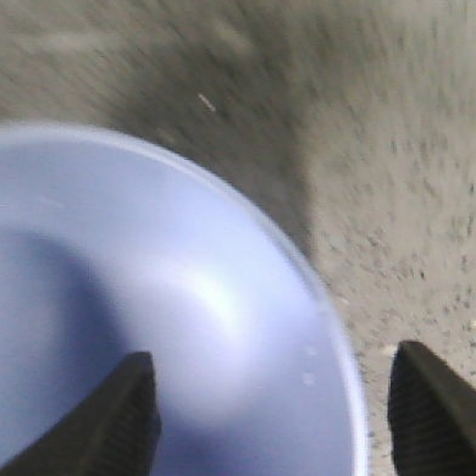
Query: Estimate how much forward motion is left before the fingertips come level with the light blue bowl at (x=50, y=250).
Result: around 8.9 centimeters
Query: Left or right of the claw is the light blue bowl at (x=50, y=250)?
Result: left
